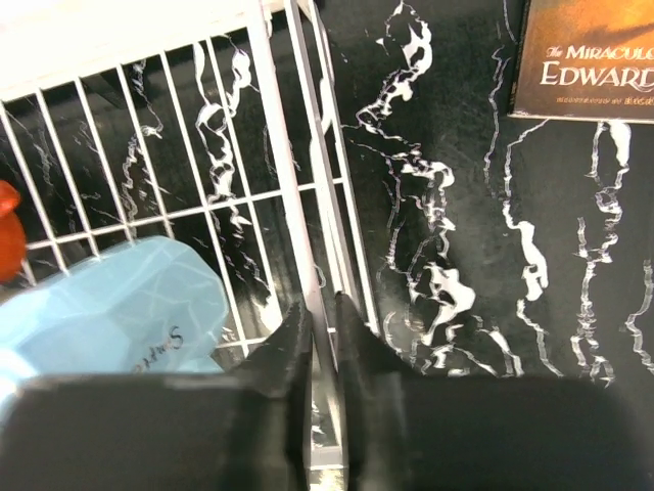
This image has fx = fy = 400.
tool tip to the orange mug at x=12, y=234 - 21.3 centimetres.
